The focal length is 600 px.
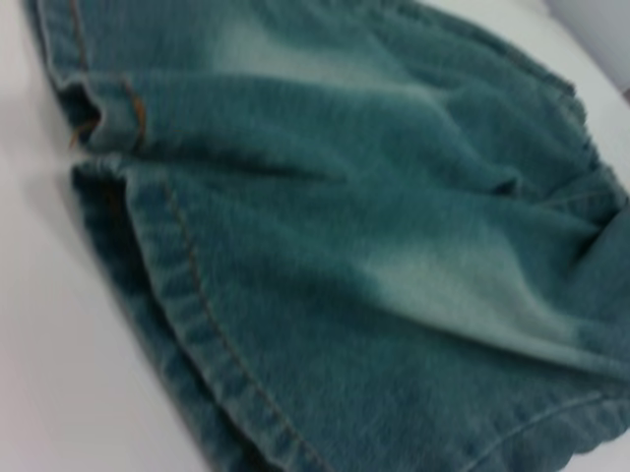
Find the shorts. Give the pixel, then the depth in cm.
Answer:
[345, 247], 26.9 cm

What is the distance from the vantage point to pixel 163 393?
19.1 cm

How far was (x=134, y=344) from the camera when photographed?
0.637 feet

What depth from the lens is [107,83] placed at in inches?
8.63

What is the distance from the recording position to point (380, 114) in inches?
13.14

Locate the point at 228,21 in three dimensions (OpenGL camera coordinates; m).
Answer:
(-0.044, 0.121, -0.336)

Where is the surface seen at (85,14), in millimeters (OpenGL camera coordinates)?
(-99, 99, -267)

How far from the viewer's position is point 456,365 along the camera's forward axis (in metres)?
0.274

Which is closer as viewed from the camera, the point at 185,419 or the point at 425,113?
the point at 185,419

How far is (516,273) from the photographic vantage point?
347mm

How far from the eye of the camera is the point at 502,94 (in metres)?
0.478

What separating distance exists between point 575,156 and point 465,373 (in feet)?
0.955

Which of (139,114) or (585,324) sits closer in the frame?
(139,114)

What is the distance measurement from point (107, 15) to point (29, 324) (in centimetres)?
16.1

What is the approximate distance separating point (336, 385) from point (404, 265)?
8.4cm

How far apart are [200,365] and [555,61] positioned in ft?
2.346

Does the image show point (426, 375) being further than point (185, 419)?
Yes

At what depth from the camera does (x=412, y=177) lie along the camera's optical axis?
333 mm
